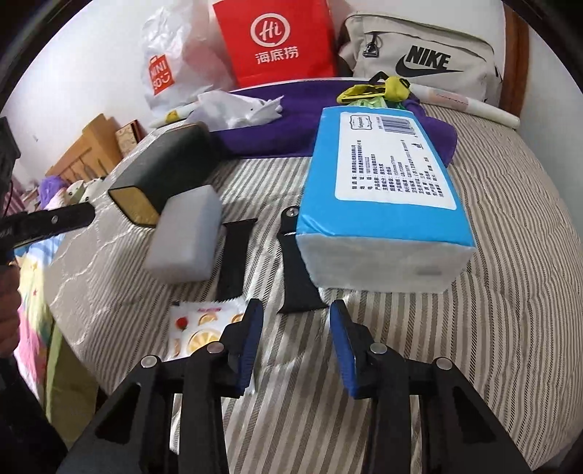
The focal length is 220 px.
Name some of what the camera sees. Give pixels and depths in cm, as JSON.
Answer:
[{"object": "sponge", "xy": [186, 233], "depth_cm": 15.3}, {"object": "fruit-print sachet", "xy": [200, 328], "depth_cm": 13.4}, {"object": "tissue pack", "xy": [386, 190], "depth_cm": 10.3}]

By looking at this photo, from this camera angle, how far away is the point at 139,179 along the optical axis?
0.533 feet

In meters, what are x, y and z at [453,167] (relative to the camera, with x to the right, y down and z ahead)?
(0.177, -0.091, 0.195)

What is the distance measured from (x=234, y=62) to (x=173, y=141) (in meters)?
0.361

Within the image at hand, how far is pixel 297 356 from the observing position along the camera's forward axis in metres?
0.123

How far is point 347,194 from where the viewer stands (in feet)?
0.345

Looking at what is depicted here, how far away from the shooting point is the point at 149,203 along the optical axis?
174 millimetres

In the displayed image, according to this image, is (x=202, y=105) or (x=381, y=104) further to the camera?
(x=202, y=105)

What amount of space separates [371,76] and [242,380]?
0.485 meters

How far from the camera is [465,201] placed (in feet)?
0.540

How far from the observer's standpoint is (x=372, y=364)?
0.072 meters

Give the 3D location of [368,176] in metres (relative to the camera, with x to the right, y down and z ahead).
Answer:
(0.038, -0.038, 0.110)

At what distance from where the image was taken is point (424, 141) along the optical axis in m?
0.127

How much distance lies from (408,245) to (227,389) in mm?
91

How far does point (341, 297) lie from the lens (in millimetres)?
139

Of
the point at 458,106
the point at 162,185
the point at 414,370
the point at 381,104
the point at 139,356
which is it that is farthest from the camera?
the point at 458,106

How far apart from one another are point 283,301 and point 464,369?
13.0 cm

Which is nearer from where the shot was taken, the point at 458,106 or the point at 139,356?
the point at 139,356
